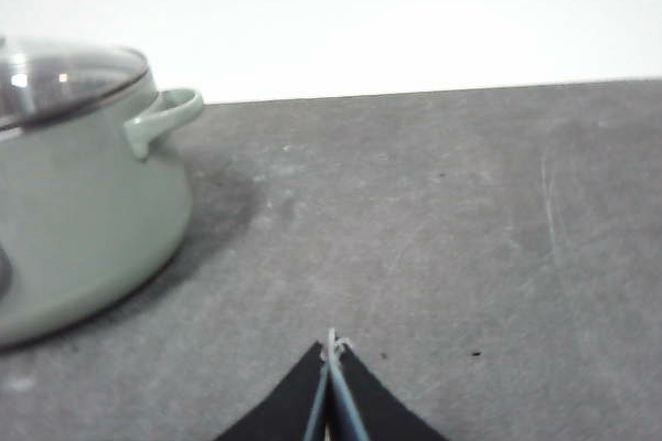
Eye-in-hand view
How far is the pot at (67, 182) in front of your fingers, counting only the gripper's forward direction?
0.163 m
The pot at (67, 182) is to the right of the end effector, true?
no
